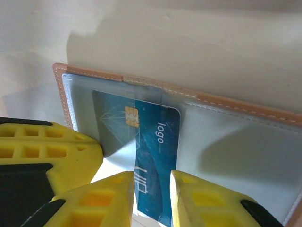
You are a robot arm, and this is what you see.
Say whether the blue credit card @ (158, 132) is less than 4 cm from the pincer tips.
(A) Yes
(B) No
(A)

